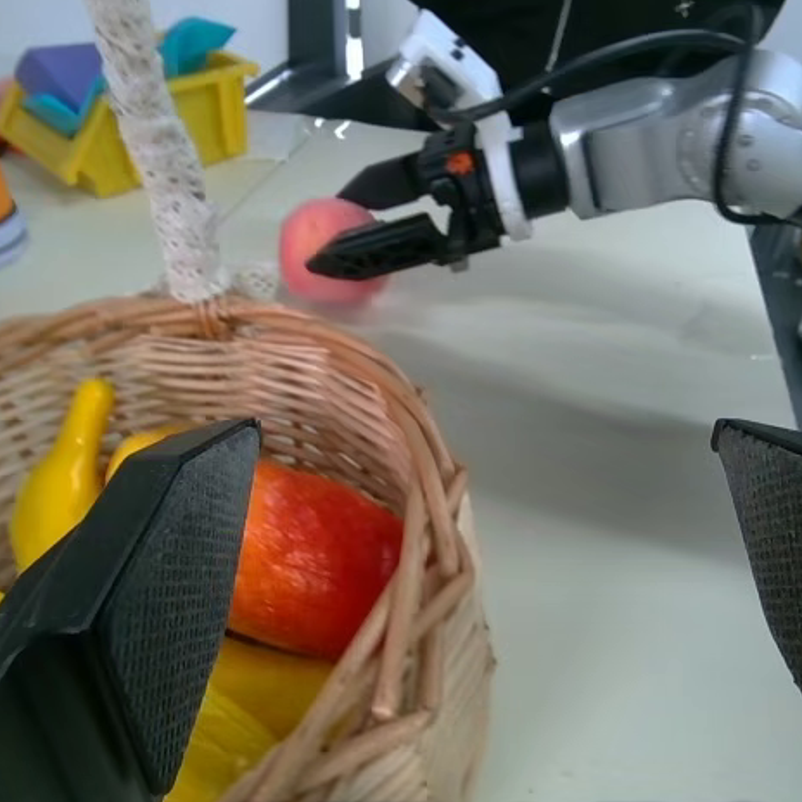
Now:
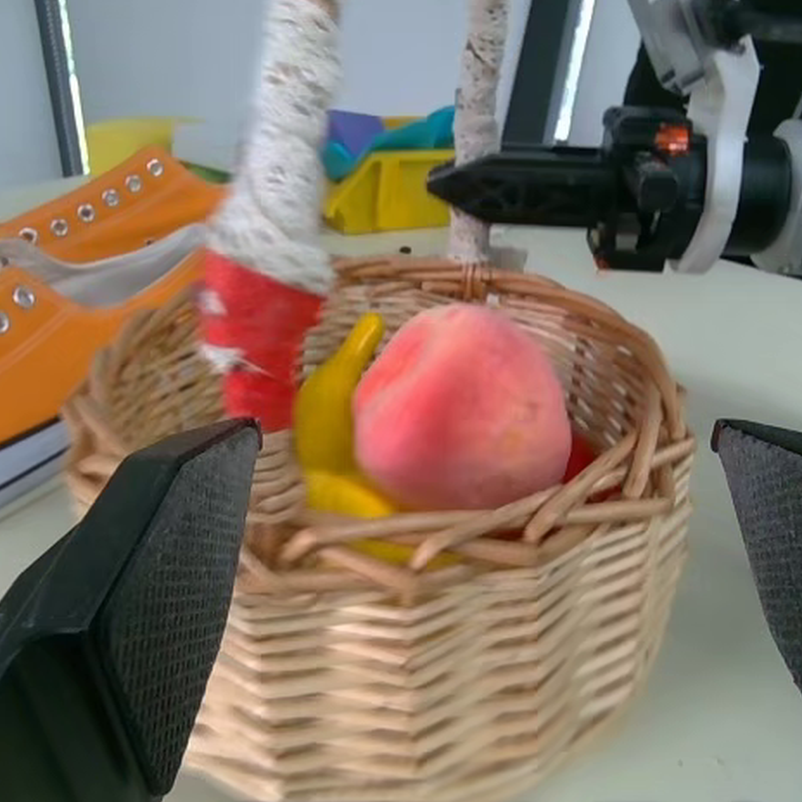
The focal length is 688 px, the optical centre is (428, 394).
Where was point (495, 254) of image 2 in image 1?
[230, 280]
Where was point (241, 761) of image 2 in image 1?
out of view
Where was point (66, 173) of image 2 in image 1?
out of view
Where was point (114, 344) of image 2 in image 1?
out of view
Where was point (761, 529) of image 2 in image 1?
on the gripper
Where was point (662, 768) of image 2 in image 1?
out of view
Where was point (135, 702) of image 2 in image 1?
on the gripper
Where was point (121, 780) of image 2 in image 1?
on the gripper
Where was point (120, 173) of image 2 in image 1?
out of view
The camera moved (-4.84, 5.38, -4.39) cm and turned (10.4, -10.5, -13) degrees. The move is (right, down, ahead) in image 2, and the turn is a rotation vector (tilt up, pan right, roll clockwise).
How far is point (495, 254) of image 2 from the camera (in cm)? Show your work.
Match in image 1: (230, 280)
Lens distortion: small
With the camera's turn undone = (230, 280) rotated by (-10.4, 10.5, 13) degrees = (378, 381)
Parallax in y = 381 - 254 = 127 px
Pixels from centre = 381 - 394 = -13 px
Depth = (focal length * move down - pixels from centre * move ahead) / parallax = (688 * 5.38 - (-13) * (-4.39)) / 127 = (3701.44 - 57.07) / 127 = 3644.37 / 127 = 28.7 cm
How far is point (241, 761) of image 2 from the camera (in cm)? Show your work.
Match in image 1: out of view, so can't triangulate
Depth ~ 16.9 cm
